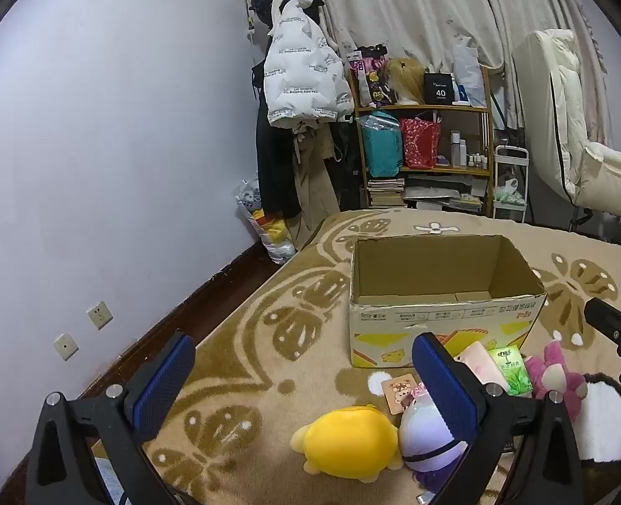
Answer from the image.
Of the surface at (250, 164) and the lilac plush seen at (425, 435), which lies nearer to the camera? Answer in a sentence.
=> I'd say the lilac plush seen at (425, 435).
Of the surface at (132, 174) and the yellow plush seen at (349, 447), which lies nearer to the camera? Answer in a sentence.
=> I'd say the yellow plush seen at (349, 447).
Of the surface at (234, 62) and the surface at (320, 44), which lies nearer to the camera? Answer in a sentence.
=> I'd say the surface at (320, 44).
